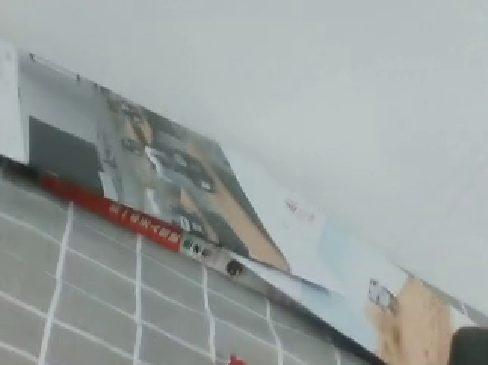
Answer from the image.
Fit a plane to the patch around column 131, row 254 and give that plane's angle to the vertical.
90 degrees
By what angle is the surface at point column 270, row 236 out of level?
2 degrees
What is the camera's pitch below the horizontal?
17 degrees
